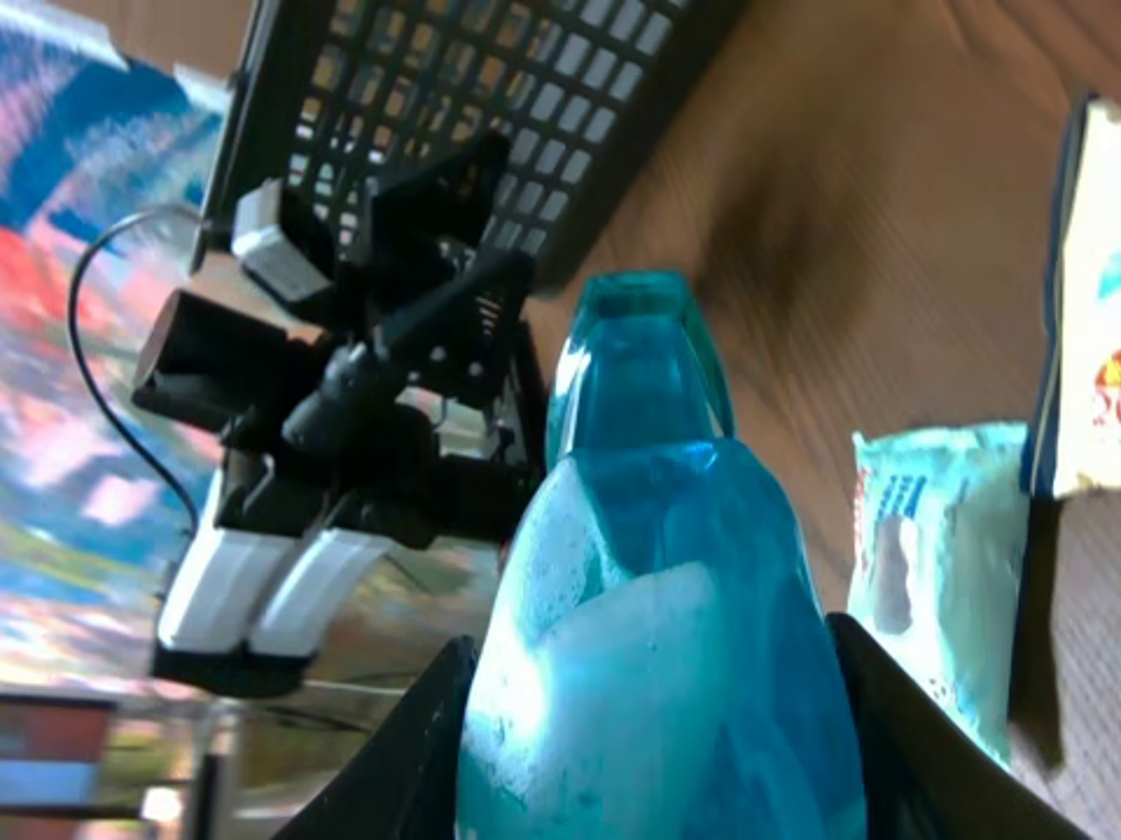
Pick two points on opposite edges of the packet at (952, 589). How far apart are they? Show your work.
Real size ~ 5.8 cm
Edges: (851, 585), (1017, 592)
Apparent size = sqrt((1017 - 851)**2 + (592 - 585)**2) = 166 px
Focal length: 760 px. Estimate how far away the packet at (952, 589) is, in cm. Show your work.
Distance from the camera = focal length * real size / apparent size = 760 * 5.8 / 166 = 26.6 cm
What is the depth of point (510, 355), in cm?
36.8
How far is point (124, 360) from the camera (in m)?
1.05
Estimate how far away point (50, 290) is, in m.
0.97
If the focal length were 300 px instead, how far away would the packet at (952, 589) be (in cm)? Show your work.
Distance from the camera = focal length * real size / apparent size = 300 * 5.8 / 166 = 10.5 cm
